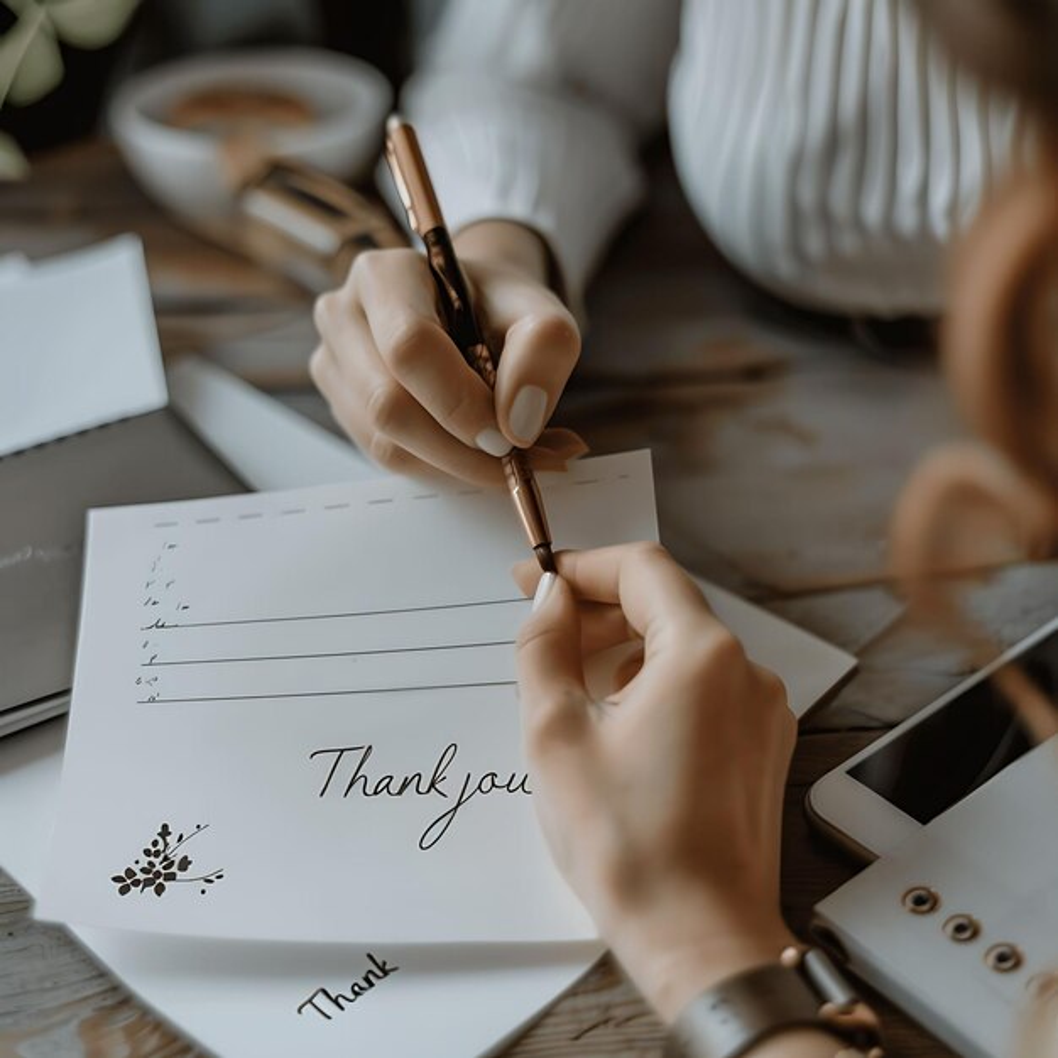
(1) Please tell me how long the fountain pen at pixel <460, 313> is. Use millimetres.
Solution: 142
(2) Please tell me how long the small blank white card at pixel <316, 717> is. Use millimetres.
Solution: 197
(3) Please tell me how long the white ceramic bowl at pixel <200, 152> is. Use millimetres.
Solution: 115
(4) How far is the small blank white card at pixel <316, 717> from me, looking through this camera in millimetres?
Solution: 532
(5) Let me know the depth of the fountain pen at pixel <460, 313>. Use millimetres.
Solution: 582
(6) What distance is the white ceramic bowl at pixel <200, 152> from the camera at in millimetres?
Solution: 775
(7) For a two-finger grasp, how wide is the small blank white card at pixel <316, 717> in millimetres?
Solution: 137
